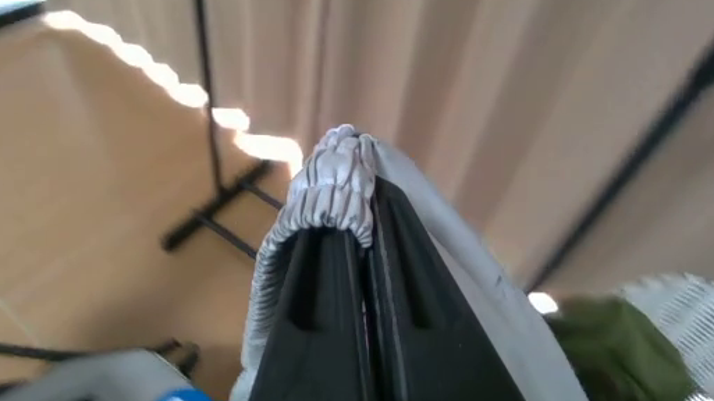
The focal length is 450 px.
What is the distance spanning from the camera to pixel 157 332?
1.00m

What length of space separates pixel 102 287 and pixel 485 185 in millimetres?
972

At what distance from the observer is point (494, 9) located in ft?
2.75

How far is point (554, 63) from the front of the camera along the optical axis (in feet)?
2.81

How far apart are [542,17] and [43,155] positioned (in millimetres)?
1364

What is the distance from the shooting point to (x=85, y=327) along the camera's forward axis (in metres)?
0.98

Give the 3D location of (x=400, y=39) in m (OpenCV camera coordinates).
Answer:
(0.090, -0.344, 0.978)

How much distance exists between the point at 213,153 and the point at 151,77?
1.463 feet

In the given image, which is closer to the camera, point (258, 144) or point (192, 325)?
point (192, 325)

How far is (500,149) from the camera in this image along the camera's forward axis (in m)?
1.04

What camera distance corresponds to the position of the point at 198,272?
1107mm

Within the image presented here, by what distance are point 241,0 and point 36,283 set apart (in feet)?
2.83

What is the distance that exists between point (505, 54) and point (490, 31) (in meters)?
0.06

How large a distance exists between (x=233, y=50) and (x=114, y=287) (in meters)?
0.70

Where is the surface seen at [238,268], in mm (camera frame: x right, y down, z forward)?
(-305, 174, 1129)

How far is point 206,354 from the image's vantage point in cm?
98.6

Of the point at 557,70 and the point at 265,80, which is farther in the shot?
the point at 265,80

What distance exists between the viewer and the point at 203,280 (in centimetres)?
109.5

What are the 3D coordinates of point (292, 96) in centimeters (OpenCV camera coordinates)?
(-17.7, -28.2, 122.1)

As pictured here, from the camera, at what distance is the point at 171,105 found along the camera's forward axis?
1.46 m

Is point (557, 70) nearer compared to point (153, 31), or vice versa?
point (557, 70)
